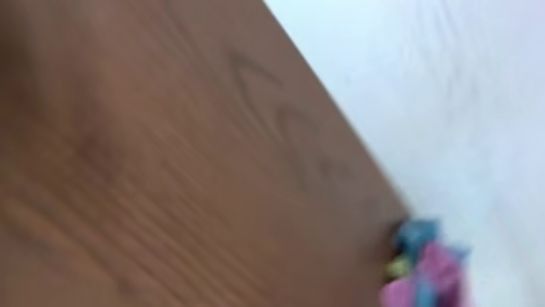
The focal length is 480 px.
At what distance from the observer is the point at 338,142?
0.660m

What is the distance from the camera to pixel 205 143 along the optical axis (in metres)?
0.416

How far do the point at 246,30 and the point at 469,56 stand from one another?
0.935 ft

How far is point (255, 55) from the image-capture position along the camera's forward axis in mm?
506

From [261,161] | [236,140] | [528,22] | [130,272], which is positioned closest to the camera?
[130,272]

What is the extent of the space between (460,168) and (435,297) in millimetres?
207

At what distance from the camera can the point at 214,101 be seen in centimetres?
43.4

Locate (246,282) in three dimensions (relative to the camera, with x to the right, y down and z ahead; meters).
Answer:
(-0.025, 0.120, 0.442)

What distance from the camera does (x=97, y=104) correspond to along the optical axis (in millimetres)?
321

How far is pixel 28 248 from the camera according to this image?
0.866ft

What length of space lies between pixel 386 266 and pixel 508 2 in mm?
406

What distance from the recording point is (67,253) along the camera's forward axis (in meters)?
0.285

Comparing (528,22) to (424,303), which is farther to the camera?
(424,303)

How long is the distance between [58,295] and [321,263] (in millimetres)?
357

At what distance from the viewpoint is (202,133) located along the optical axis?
1.364ft

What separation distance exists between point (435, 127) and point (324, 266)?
0.280 metres

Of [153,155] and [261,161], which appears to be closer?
[153,155]

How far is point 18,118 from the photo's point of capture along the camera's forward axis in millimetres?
268

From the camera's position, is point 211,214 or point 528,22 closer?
point 211,214

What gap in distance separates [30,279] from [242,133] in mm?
252

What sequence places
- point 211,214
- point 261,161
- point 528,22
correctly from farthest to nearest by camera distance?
1. point 528,22
2. point 261,161
3. point 211,214

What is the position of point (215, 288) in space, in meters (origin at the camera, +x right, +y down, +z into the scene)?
(-0.049, 0.115, 0.403)

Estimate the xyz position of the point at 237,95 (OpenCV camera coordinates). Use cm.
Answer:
(-3.5, -5.6, 46.8)
